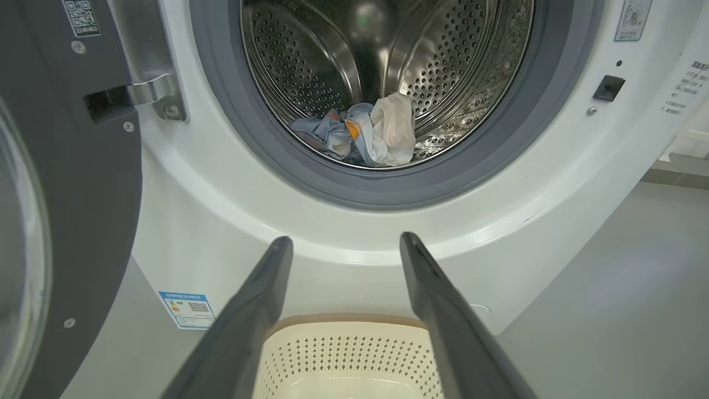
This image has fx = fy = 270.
### The spot at pixel 110,351 is further than the door at 72,194 by how much?
1) 41 in 2) 20 in 3) 9 in
3

### What depth would a depth sensor at the camera report for the spot at pixel 225,87?
1) 8 in 2) 5 in
1

### Between the spot at pixel 417,31 and the spot at pixel 180,152, which is at greater depth?
1) the spot at pixel 180,152 2) the spot at pixel 417,31
2

### What is the depth value of the spot at pixel 645,247?
1) 17 in 2) 28 in
2

### Check whether the spot at pixel 130,138 lies at a greater depth than the spot at pixel 532,123.
1) No 2) Yes
1

### What's the spatial distance between the spot at pixel 130,138 and the door at 72,194?
1) 1 in 2) 2 in
2

### How far would I have to move to get from the spot at pixel 180,152 to the spot at pixel 110,351 in a straight line?
1) 137 in 2) 65 in 3) 31 in 4) 15 in
4

